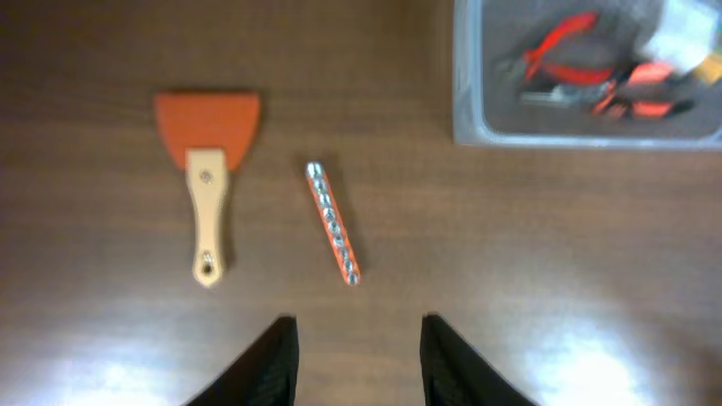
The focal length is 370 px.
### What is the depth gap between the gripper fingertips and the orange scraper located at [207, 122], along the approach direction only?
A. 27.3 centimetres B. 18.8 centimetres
A

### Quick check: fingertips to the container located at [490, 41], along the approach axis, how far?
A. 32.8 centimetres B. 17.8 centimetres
A

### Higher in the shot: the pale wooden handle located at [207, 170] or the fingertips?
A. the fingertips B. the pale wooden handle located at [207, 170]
B

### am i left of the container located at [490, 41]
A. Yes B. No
A

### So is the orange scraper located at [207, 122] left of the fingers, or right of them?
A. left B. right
A

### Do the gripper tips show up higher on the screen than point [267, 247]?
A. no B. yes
A

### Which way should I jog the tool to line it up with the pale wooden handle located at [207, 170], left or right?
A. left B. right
A

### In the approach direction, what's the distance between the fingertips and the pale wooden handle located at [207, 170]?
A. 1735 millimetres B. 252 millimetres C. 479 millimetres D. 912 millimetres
B

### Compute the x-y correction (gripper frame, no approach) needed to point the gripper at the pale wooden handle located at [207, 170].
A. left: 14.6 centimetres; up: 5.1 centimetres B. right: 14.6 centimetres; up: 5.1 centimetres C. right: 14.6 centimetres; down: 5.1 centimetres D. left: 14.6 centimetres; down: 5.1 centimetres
D

